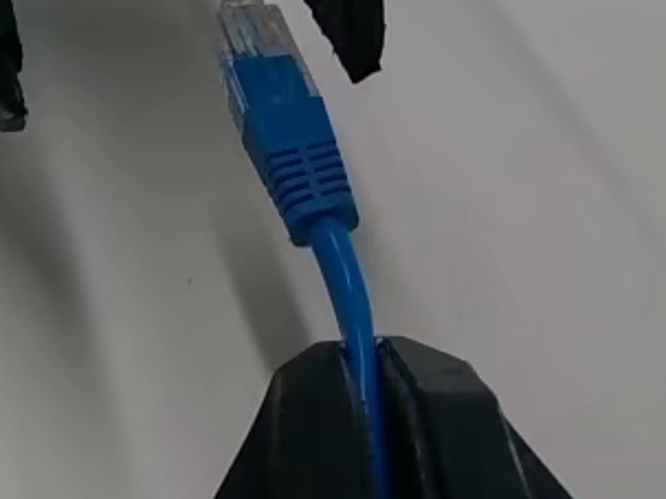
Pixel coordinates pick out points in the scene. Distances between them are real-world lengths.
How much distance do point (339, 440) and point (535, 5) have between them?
215 millimetres

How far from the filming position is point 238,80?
0.12 meters

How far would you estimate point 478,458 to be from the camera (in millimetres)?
71

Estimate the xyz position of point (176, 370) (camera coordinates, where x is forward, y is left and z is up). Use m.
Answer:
(0.161, 0.029, -0.023)

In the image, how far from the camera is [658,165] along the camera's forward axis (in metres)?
0.23

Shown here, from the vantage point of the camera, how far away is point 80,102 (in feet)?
0.63

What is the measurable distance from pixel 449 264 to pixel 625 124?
7.7 cm

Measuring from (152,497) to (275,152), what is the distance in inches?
2.61

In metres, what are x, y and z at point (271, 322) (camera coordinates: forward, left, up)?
(0.172, 0.012, -0.015)

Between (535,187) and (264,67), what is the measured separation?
0.348 ft

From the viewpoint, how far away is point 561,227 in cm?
20.6

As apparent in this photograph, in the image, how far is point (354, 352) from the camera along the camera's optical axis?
0.318 ft

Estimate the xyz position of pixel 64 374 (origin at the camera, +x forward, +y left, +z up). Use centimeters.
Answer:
(15.5, 4.9, -2.3)

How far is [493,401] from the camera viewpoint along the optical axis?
0.252 feet

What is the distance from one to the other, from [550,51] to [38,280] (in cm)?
15.6

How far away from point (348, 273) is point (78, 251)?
0.269ft

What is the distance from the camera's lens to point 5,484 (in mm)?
140

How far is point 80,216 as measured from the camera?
6.93 inches
